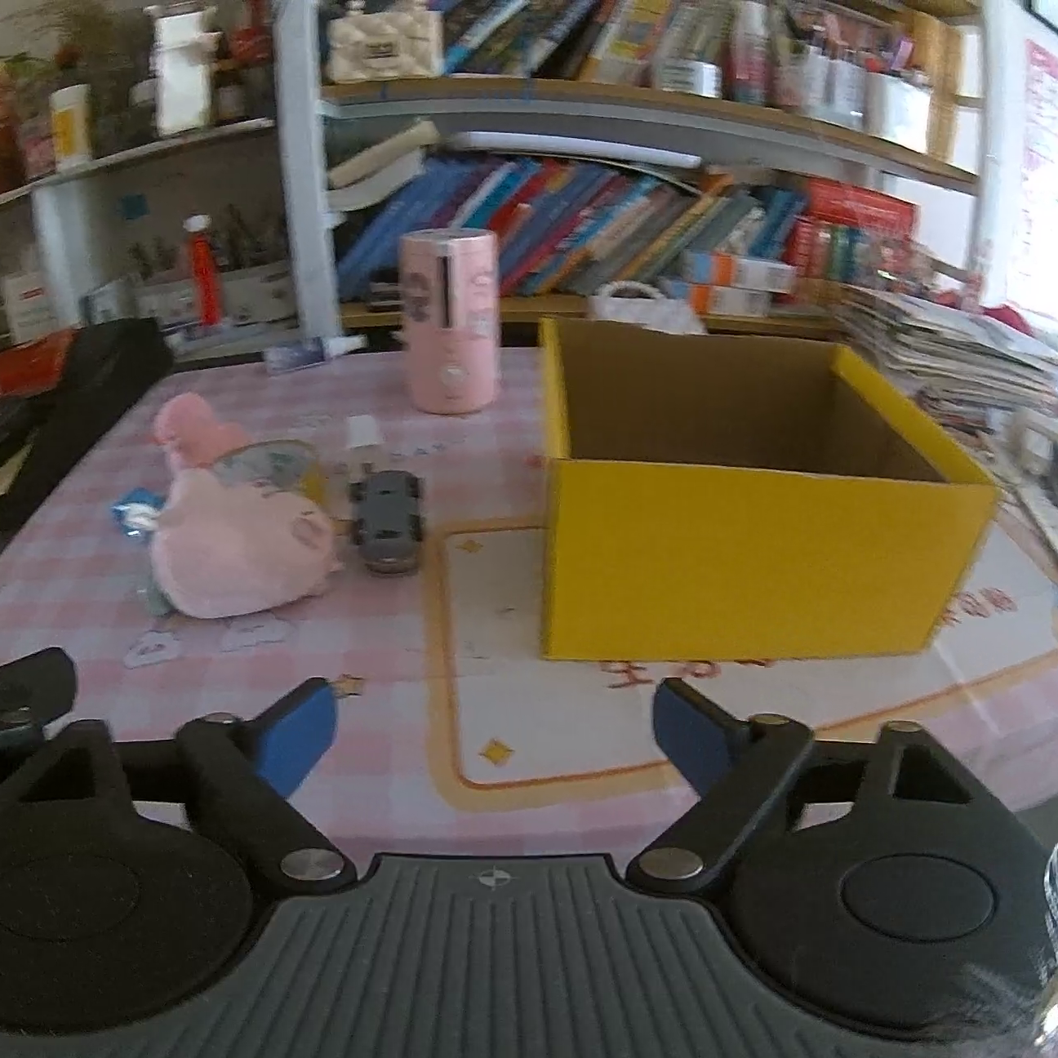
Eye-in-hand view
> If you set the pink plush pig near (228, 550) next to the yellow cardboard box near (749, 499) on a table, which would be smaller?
pink plush pig
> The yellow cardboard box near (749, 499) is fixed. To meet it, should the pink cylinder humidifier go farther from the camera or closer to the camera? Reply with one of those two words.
closer
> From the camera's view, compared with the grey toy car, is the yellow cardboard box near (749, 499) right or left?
right
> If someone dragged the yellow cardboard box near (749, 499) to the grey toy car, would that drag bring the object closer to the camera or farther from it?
farther
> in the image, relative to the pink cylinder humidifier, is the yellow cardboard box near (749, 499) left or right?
right
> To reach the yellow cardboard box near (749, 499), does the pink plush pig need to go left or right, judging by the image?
right
